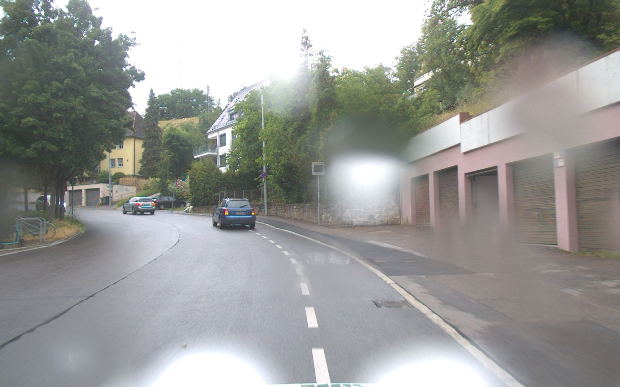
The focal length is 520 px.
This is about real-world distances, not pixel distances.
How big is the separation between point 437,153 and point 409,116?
16.4ft

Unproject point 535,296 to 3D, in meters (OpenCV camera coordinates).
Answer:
(3.26, 1.49, 7.71)

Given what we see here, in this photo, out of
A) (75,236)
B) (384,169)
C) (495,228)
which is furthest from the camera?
(384,169)

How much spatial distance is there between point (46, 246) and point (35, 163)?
5.53 metres

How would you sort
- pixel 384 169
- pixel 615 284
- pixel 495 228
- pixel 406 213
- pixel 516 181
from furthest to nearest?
1. pixel 384 169
2. pixel 406 213
3. pixel 495 228
4. pixel 516 181
5. pixel 615 284

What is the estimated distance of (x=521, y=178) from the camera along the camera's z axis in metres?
15.5

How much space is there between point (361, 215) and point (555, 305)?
1951 centimetres

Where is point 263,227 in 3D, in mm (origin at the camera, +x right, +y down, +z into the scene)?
(-2607, 1779, 26132)

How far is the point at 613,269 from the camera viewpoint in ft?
31.3

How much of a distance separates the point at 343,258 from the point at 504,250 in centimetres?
418

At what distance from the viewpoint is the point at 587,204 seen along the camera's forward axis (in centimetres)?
1261

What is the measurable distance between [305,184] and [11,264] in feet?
60.1

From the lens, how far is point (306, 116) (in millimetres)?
32374

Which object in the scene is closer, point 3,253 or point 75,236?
point 3,253

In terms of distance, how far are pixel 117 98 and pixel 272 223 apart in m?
9.70

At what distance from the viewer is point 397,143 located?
25.9 m

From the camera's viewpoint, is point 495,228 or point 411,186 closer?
point 495,228

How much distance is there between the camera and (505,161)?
16.0 m

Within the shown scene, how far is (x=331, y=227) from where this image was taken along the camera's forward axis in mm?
25751

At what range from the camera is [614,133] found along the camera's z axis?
1137 cm

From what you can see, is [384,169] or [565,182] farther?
[384,169]

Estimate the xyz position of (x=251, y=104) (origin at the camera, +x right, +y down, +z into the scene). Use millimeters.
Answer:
(-5755, -7395, 46929)

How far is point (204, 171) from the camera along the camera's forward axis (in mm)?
48360
